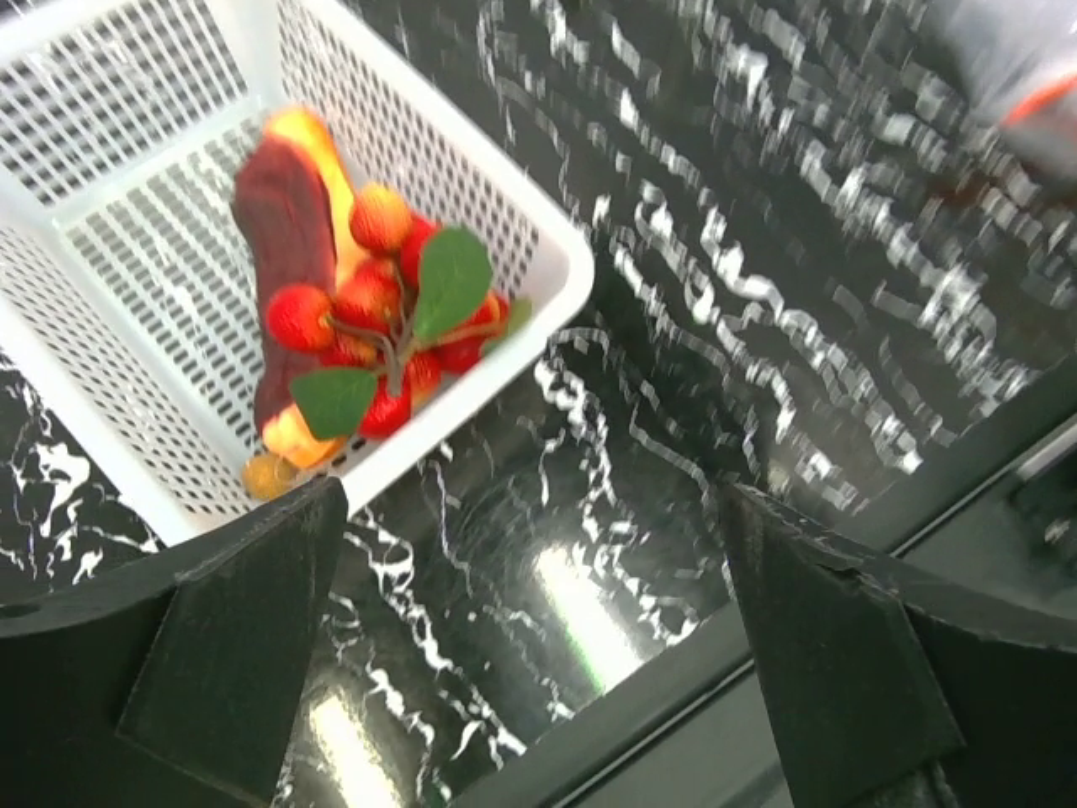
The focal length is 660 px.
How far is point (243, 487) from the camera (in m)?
0.39
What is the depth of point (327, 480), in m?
0.14
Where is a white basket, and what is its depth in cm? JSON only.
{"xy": [137, 101], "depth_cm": 43.8}
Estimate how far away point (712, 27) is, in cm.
57.6
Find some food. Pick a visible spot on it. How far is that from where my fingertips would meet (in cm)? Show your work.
Where the fingertips would meet: at (532, 495), depth ≈ 14.9 cm
Food: at (379, 211), depth ≈ 36.5 cm
Forward = object depth - fingertip depth = 36.5 - 14.9 = 21.6 cm
Right of the fingertips ≈ -8.8 cm
Down from the fingertips ≈ -13.0 cm
Total distance = √(forward² + right² + down²) = √(21.6² + (-8.8)² + (-13.0)²) = 26.7 cm
